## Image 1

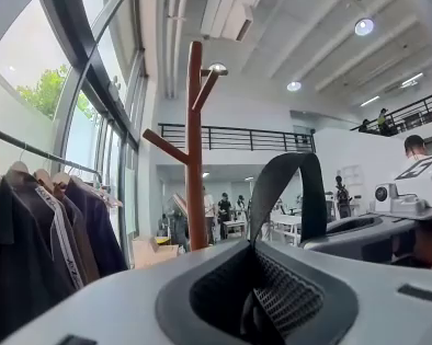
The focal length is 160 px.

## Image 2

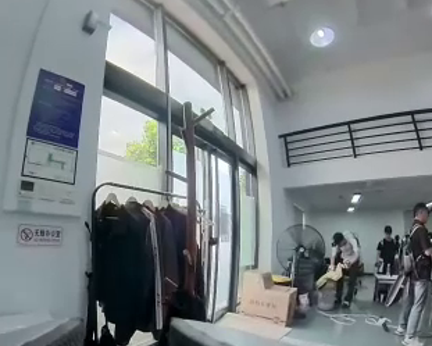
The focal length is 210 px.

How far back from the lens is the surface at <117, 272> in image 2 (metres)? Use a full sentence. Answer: The distance from the camera to the surface at <117, 272> in image 2 is 0.92 meters.
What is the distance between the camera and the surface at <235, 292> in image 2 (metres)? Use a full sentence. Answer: From where the picture was taken, the surface at <235, 292> in image 2 is about 3.09 meters away.
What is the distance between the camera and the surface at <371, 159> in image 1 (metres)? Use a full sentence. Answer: Relative to the camera, the surface at <371, 159> in image 1 sits at a depth of 3.67 meters.
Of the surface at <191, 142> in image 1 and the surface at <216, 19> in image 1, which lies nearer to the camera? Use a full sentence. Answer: From the camera's viewpoint, the closer of the surface at <191, 142> in image 1 and the surface at <216, 19> in image 1 is the surface at <191, 142> in image 1.
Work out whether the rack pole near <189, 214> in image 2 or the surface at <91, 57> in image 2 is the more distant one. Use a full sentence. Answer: Between the surface at <91, 57> in image 2 and the rack pole near <189, 214> in image 2, the one that lies farther from the camera is the surface at <91, 57> in image 2.
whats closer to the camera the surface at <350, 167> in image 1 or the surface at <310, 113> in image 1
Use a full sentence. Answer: Between the surface at <310, 113> in image 1 and the surface at <350, 167> in image 1, the nearer to the camera turns out to be the surface at <350, 167> in image 1.
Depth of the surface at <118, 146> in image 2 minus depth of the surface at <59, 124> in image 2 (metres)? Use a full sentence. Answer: Along the depth axis, the surface at <118, 146> in image 2 lies beyond the surface at <59, 124> in image 2 by 0.78 meters.
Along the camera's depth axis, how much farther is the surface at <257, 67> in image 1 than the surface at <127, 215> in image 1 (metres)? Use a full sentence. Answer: How much farther the surface at <257, 67> in image 1 is than the surface at <127, 215> in image 1 from the camera: 2.10 meters.
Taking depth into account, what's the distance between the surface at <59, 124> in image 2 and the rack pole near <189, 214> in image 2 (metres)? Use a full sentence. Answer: The rack pole near <189, 214> in image 2 lies at a distance from the surface at <59, 124> in image 2 of about 0.90 meters.
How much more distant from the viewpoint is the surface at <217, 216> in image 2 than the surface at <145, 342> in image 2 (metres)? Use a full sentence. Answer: The range offset of the surface at <217, 216> in image 2 beyond the surface at <145, 342> in image 2 is 1.29 meters.
